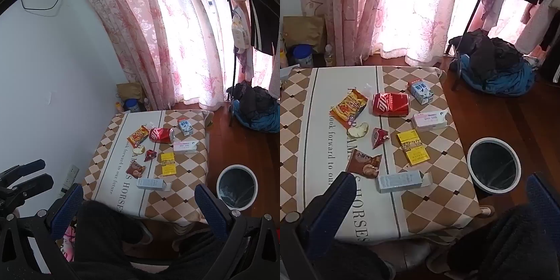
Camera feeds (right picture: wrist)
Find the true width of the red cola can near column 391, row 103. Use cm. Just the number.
7.2
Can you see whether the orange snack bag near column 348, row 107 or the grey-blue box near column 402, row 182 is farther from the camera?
orange snack bag
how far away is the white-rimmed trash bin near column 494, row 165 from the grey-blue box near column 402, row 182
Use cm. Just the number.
60.7
